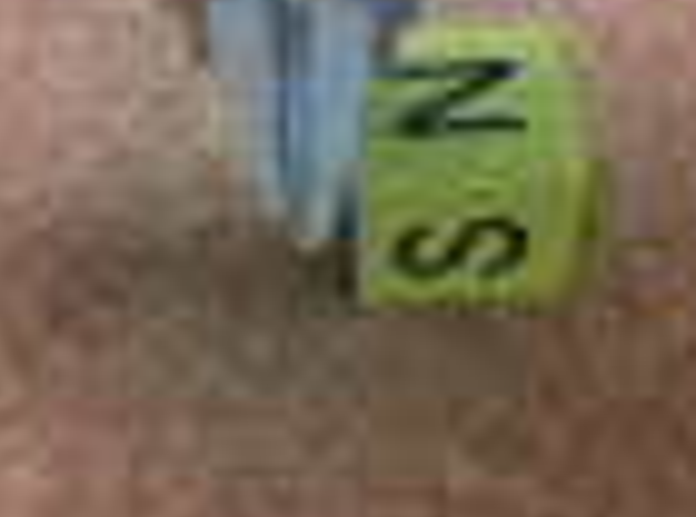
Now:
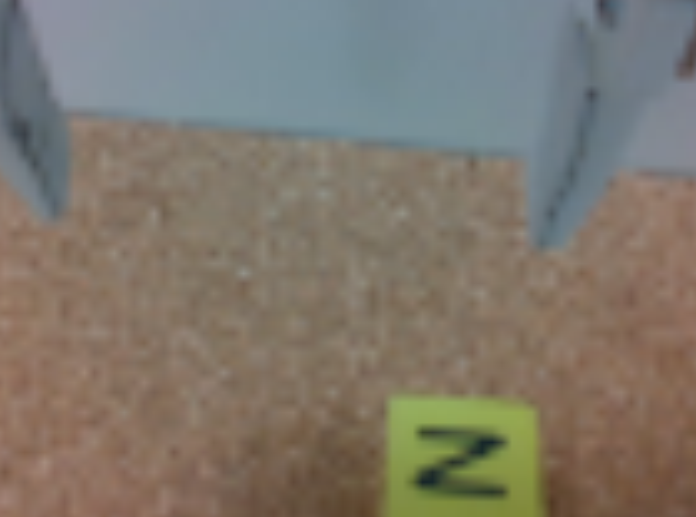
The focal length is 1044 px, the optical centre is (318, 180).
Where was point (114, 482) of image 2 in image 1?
[122, 192]
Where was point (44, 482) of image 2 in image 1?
[29, 201]
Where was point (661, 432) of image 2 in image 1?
out of view
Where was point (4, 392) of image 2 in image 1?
out of view
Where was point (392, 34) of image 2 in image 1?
out of view
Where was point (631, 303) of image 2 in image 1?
out of view
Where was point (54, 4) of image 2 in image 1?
out of view
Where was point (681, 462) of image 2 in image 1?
out of view
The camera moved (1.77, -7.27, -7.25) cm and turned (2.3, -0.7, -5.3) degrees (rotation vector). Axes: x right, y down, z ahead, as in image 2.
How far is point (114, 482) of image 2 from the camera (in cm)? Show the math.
Match in image 1: (122, 192)
Lens distortion: small
With the camera's turn undone = (122, 192) rotated by (-2.3, 0.7, 5.3) degrees = (133, 216)
Disparity in y = 216 − 482 = -266 px
Pixels from centre = 216 − 180 = 36 px
Depth = (focal length × move down − pixels from centre × move ahead) ÷ disparity = (1044 × (-7.27) − 36 × (-7.25)) ÷ (-266) = (-7589.88 − (-261)) ÷ (-266) = -7328.88 ÷ (-266) = 27.6 cm
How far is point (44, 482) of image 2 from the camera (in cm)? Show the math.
Match in image 1: (29, 201)
Lens distortion: small
With the camera's turn undone = (29, 201) rotated by (-2.3, 0.7, 5.3) degrees = (40, 217)
Disparity in y = 217 − 482 = -265 px
Pixels from centre = 217 − 180 = 37 px
Depth = (focal length × move down − pixels from centre × move ahead) ÷ disparity = (1044 × (-7.27) − 37 × (-7.25)) ÷ (-265) = (-7589.88 − (-268.25)) ÷ (-265) = -7321.63 ÷ (-265) = 27.6 cm
